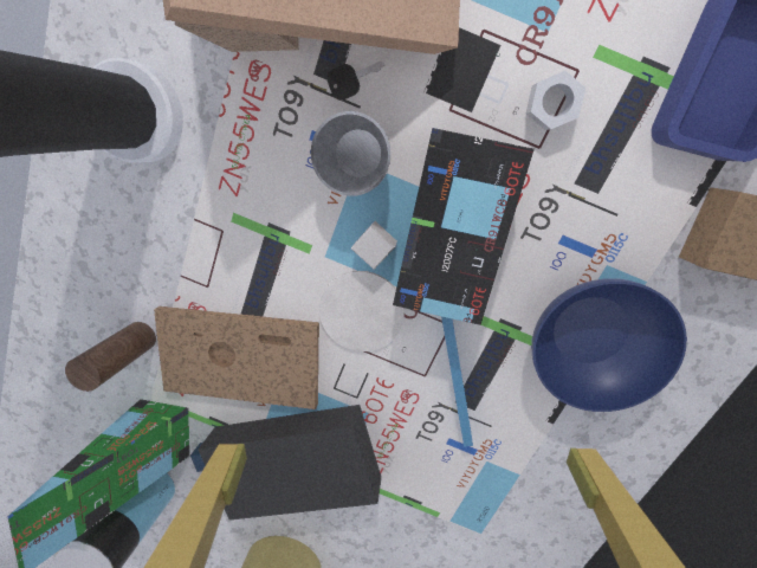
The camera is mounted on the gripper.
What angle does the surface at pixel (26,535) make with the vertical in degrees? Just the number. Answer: 20
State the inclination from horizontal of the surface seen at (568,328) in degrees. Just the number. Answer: 0
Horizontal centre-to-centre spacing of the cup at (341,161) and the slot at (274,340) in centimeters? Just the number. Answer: 21.3
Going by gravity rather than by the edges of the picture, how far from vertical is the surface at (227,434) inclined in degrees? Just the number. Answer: 0
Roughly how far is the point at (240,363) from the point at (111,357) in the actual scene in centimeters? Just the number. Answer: 12.3
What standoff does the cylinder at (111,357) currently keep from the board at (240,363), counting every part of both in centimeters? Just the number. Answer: 0.9
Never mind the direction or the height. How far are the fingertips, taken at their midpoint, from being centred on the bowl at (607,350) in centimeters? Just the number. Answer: 19.0
